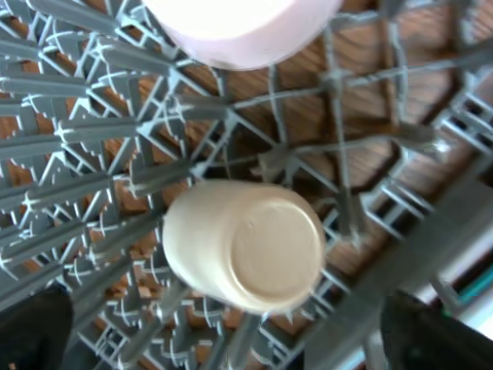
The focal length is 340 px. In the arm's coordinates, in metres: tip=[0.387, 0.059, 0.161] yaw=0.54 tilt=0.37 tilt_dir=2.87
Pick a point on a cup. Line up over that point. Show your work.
Cup: at (242, 245)
Spot straight below the gripper: (257, 241)
Gap right in the image ≈ -0.005 m
Gap up in the image ≈ -0.001 m
Image right, in the arm's axes = (cos(yaw), sin(yaw)) = (cos(0.54), sin(0.54)) = (0.858, 0.514)
Image up, in the arm's axes = (-sin(yaw), cos(yaw)) = (-0.514, 0.858)
Move = gap right × image right + gap up × image up = -0.005 × (0.858, 0.514) + (-0.001) × (-0.514, 0.858) = (-0.004, -0.003) m
New position = tip + move = (0.387, 0.059) + (-0.004, -0.003) = (0.383, 0.056) m
Distance to move = √((-0.004)² + (-0.003)²) = 0.005 m
Lined up before the move (within 0.02 m)? 0.005 < 0.02, so yes
